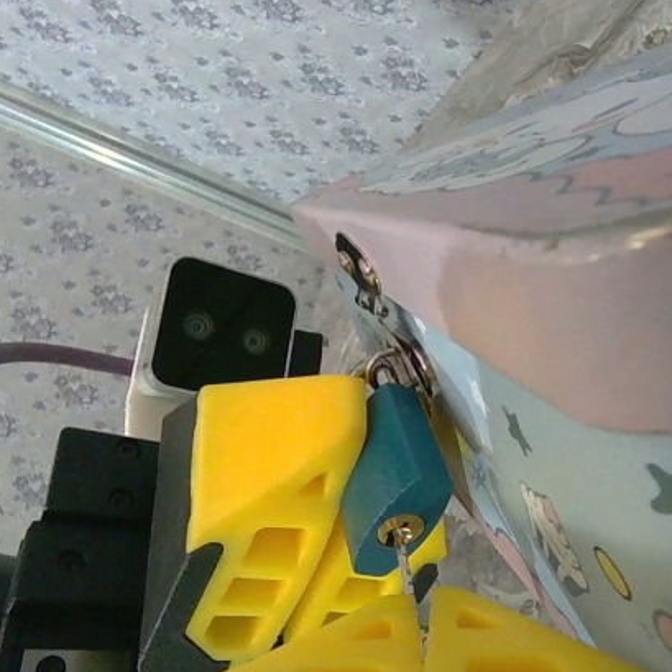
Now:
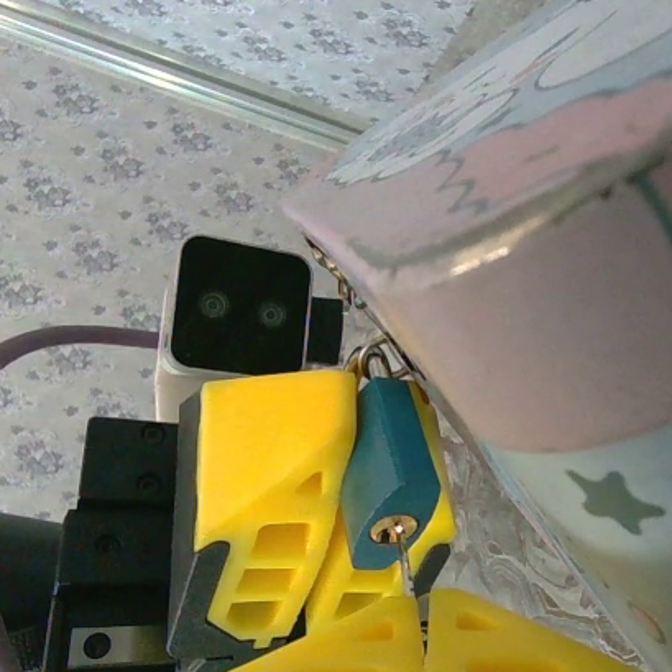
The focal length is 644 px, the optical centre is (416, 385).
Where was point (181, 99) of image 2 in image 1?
[138, 182]
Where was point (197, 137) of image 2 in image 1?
[150, 218]
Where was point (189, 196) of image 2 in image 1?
[137, 272]
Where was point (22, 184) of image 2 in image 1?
out of view
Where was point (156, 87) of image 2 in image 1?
[114, 170]
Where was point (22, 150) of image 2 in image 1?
out of view
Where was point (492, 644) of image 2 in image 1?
on the gripper
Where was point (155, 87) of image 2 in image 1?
[112, 169]
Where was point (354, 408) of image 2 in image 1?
moved
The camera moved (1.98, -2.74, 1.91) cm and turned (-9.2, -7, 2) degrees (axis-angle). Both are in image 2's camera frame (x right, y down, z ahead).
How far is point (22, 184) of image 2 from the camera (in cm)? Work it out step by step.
Same point in image 1: out of view, so can't triangulate
Depth by eye ≈ 70.6 cm
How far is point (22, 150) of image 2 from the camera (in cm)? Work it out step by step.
Same point in image 1: out of view, so can't triangulate
Depth by eye ≈ 70.9 cm
